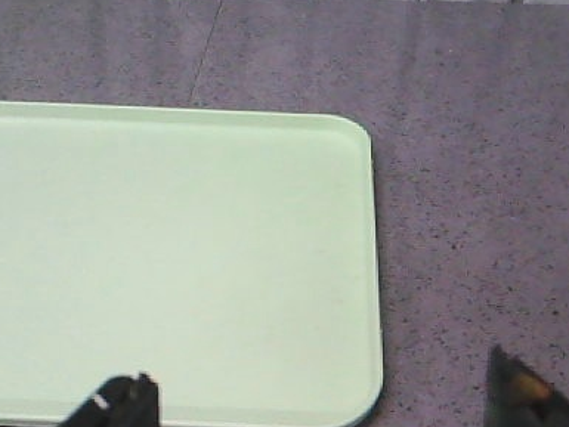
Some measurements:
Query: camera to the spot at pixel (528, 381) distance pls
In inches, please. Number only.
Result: 4.0
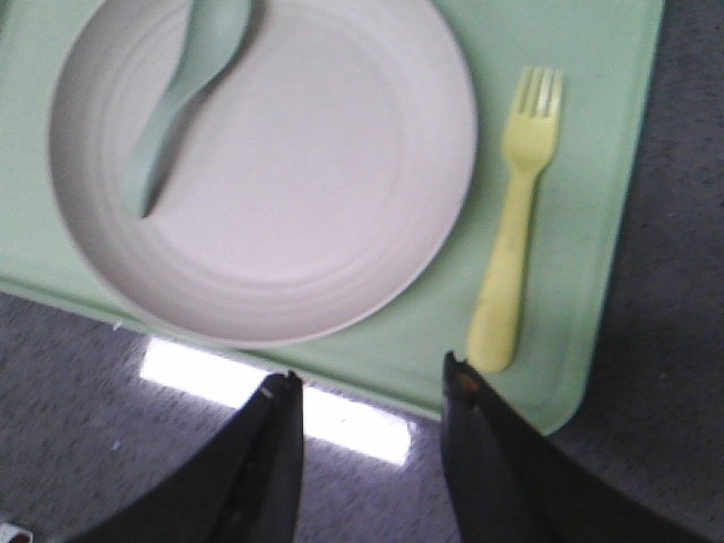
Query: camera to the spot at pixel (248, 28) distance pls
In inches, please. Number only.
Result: 12.7
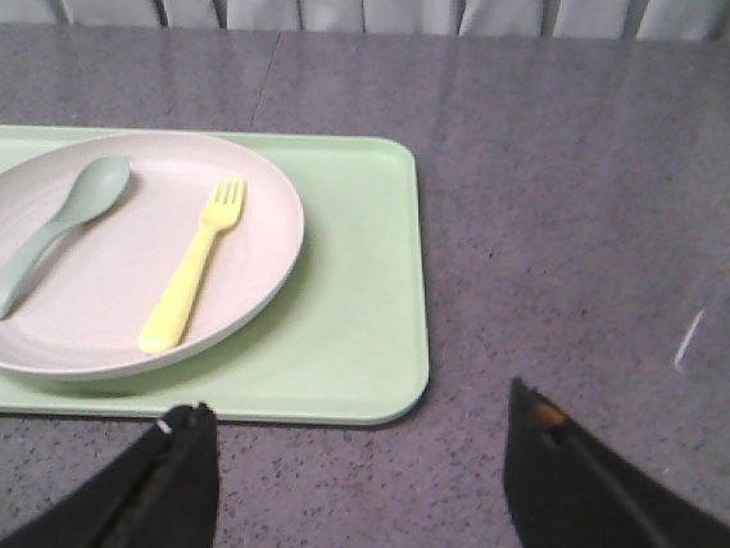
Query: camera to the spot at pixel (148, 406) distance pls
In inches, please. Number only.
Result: 12.6
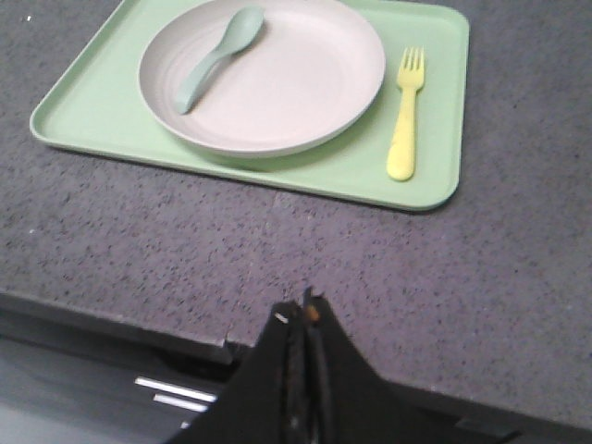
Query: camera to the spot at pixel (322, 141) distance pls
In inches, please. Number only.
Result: 14.6
